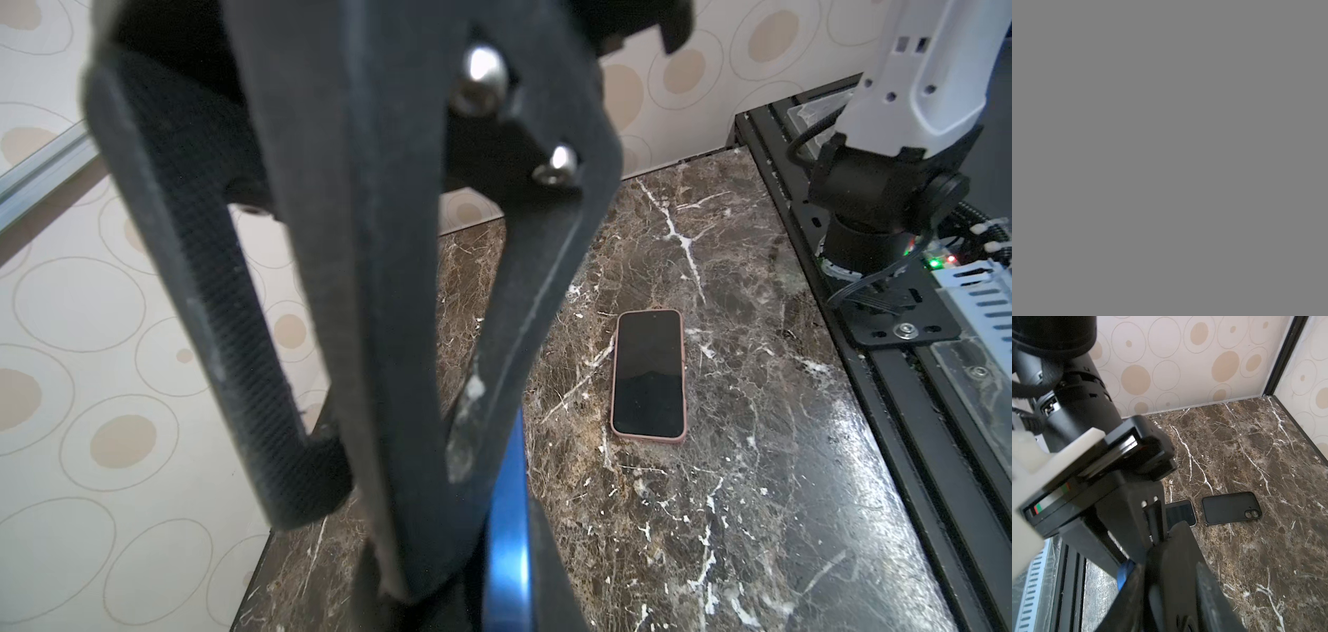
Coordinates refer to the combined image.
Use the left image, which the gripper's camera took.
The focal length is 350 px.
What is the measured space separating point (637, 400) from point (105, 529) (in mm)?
620

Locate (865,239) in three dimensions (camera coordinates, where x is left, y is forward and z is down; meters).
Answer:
(-0.333, 0.323, -0.065)

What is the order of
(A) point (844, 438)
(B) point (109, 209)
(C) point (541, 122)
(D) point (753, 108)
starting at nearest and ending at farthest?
(C) point (541, 122), (A) point (844, 438), (B) point (109, 209), (D) point (753, 108)

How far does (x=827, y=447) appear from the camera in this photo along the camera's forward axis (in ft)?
1.00

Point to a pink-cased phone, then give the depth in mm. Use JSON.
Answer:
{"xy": [649, 374], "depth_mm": 395}

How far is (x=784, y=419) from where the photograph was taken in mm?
328

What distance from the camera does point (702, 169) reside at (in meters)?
0.54

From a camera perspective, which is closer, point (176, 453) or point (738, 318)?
point (738, 318)

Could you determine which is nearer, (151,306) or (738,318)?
(738,318)

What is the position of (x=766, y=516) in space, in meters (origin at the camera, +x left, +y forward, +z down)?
(-0.223, 0.297, 0.157)

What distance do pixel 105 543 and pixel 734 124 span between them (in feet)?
3.31

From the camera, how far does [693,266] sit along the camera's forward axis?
1.497ft

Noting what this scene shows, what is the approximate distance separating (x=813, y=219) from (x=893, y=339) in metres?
0.16

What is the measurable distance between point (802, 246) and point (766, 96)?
0.28 m

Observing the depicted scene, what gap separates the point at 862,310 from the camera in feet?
1.11

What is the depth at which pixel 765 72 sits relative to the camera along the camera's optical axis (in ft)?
1.72

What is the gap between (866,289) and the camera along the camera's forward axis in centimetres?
34.5

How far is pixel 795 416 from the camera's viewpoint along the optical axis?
326mm
